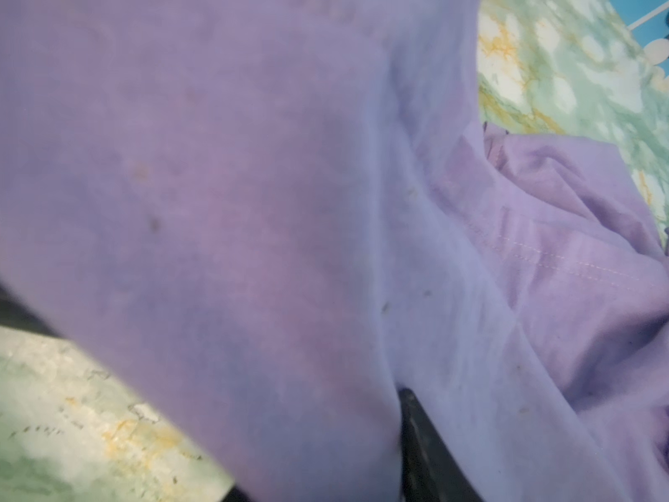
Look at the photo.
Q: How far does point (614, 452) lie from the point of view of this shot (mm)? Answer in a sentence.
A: Relative to the camera, point (614, 452) sits at a depth of 144 millimetres.
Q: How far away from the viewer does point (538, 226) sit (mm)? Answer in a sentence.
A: Seen from the camera, point (538, 226) lies at a depth of 148 millimetres.
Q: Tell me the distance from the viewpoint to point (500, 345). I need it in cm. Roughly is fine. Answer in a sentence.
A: Along the camera's viewing axis, point (500, 345) is 13 centimetres out.
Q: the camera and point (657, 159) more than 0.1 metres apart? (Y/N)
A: Y
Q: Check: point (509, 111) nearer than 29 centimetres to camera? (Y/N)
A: Y
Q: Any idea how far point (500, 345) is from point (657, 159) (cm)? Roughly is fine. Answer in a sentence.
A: A straight line from point (500, 345) to point (657, 159) would be 29 centimetres long.
